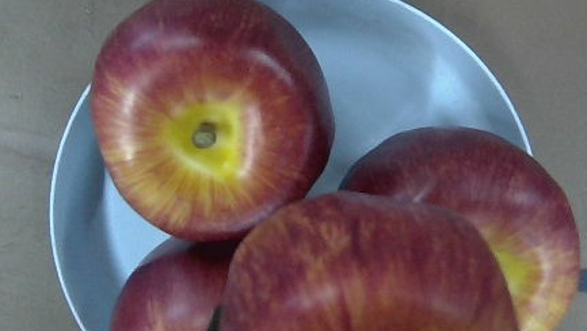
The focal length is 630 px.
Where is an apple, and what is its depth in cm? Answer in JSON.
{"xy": [368, 324], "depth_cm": 11.5}
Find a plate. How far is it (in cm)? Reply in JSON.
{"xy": [397, 69], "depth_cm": 23.5}
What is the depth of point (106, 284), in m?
0.248
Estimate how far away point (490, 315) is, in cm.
11.9
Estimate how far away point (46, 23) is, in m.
0.243
